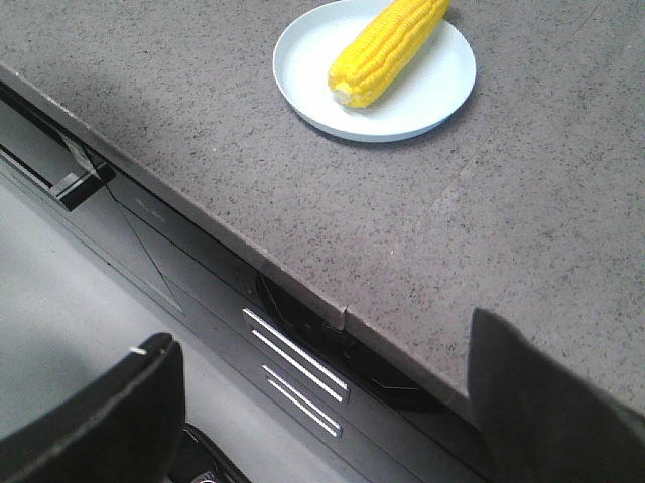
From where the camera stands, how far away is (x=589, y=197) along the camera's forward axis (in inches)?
15.50

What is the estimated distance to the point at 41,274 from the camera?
1.268 meters

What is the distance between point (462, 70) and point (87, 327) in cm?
107.7

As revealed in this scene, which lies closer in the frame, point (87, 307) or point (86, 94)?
point (86, 94)

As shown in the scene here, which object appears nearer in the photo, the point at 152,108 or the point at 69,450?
the point at 69,450

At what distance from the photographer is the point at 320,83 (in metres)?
0.461

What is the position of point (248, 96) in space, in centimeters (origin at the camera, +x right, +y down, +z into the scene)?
(-6.5, -12.3, 45.7)

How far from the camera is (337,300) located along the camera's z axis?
349mm

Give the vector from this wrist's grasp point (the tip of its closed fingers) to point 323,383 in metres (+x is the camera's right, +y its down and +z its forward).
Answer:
(0.001, 0.152, 0.476)

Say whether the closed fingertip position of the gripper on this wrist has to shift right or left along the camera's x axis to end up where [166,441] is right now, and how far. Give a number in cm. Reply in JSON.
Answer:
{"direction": "left", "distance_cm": 3.5}

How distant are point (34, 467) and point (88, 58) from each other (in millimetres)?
497

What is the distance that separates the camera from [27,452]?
69 millimetres

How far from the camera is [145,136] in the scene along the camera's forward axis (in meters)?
0.430

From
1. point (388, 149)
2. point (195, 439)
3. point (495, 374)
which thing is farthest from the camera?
point (195, 439)

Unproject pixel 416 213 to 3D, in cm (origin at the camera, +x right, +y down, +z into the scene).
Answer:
(7.6, -1.2, 38.7)

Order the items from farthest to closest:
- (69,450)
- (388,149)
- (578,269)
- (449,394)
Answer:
1. (388,149)
2. (578,269)
3. (449,394)
4. (69,450)

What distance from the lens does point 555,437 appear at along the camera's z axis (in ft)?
0.261

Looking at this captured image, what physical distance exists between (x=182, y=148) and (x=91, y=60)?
15.0 centimetres

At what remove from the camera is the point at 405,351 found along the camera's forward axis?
1.083ft

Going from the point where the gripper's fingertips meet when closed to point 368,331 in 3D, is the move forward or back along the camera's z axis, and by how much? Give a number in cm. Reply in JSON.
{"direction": "forward", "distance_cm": 22.8}

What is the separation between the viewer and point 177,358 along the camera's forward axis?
111 millimetres

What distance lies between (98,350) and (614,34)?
1149 millimetres

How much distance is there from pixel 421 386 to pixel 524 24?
0.379 m

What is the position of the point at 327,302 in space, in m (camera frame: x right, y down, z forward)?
(0.005, 0.051, 0.350)

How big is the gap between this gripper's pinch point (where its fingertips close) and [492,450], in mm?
38

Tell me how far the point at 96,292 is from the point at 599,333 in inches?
46.24

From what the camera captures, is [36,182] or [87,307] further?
[87,307]
